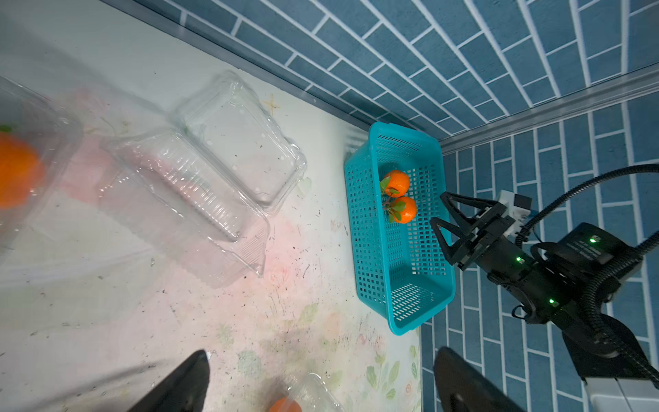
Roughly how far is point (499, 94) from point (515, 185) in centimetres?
20.8

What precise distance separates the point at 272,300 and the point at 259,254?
7.4 centimetres

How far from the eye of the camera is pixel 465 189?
63.7 centimetres

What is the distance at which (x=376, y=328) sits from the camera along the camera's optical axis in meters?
0.527

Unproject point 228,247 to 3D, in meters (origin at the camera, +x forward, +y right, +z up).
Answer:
(0.334, -0.136, -0.037)

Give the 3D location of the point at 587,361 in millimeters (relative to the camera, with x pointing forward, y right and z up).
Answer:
(253, 294, -145)

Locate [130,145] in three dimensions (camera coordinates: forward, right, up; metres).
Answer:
(0.273, -0.227, 0.084)

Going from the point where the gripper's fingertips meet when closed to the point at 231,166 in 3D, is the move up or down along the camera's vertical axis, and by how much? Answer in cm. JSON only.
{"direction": "up", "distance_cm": 12.5}

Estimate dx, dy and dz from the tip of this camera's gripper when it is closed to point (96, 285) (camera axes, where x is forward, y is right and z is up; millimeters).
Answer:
(151, -243, -14)

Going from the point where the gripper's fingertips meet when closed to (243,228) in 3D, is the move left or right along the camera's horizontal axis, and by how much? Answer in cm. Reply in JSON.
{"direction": "left", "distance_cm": 11.9}

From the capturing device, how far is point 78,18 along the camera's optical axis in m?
0.253

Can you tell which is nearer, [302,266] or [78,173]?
[78,173]

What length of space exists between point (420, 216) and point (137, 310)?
0.571 metres

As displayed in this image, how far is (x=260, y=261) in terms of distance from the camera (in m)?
0.363

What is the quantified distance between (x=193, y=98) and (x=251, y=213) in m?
0.167

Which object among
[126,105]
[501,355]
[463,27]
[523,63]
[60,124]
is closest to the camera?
[60,124]

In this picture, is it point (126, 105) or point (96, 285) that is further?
point (126, 105)

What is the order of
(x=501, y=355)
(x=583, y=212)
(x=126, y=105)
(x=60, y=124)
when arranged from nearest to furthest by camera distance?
(x=60, y=124) < (x=126, y=105) < (x=583, y=212) < (x=501, y=355)

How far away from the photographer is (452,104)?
20.01 inches

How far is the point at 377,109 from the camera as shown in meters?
0.529

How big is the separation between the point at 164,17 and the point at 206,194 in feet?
0.735

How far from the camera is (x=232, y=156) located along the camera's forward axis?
1.132ft

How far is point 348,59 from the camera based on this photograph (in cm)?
39.3

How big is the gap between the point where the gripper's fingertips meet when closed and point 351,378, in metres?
0.452

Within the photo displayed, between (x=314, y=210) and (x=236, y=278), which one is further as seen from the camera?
(x=314, y=210)

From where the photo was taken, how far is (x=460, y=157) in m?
0.653

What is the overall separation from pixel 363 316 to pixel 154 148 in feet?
1.522
